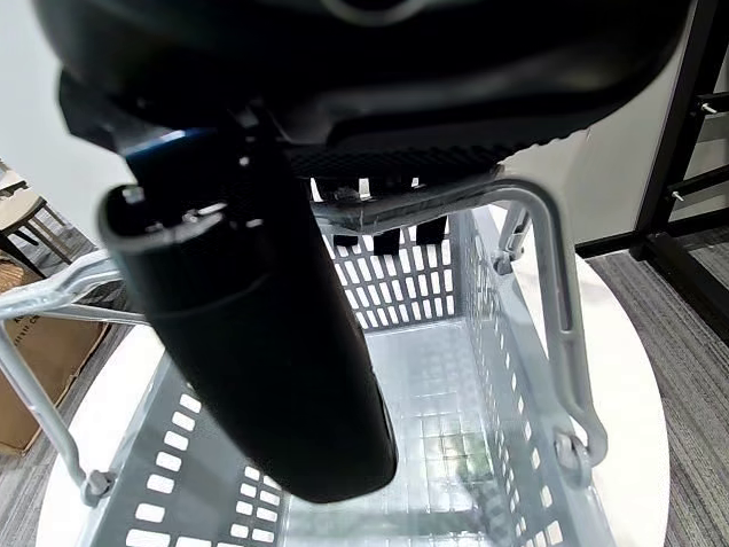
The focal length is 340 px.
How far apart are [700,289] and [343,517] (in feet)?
2.870

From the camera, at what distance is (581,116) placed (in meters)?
0.053

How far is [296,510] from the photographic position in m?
0.346

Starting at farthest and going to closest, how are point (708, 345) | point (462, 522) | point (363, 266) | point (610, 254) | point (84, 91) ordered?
1. point (610, 254)
2. point (708, 345)
3. point (363, 266)
4. point (462, 522)
5. point (84, 91)

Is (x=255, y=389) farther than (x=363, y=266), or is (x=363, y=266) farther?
(x=363, y=266)

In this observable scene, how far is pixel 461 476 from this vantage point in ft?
1.048

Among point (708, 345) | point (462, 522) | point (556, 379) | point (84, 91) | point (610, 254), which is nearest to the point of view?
point (84, 91)

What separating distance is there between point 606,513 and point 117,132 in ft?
1.239

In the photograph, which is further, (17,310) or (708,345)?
(708,345)

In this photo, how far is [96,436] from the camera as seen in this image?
1.650 feet

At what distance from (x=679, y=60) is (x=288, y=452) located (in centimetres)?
86.5

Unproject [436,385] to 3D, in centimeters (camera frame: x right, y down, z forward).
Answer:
(8.1, 12.7, 39.0)

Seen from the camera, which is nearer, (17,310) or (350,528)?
(17,310)

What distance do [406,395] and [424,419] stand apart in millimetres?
35

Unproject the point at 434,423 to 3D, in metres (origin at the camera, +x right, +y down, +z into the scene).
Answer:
(0.074, 0.159, 0.362)

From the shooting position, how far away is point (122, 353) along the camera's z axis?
24.02 inches

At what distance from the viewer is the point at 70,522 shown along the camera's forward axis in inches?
16.89

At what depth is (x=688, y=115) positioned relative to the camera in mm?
650

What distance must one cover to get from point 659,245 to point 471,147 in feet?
3.384

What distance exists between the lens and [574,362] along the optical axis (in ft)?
0.415

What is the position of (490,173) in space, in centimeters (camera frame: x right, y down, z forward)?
(3.2, -2.5, 8.9)

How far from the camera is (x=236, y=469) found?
30.0 cm
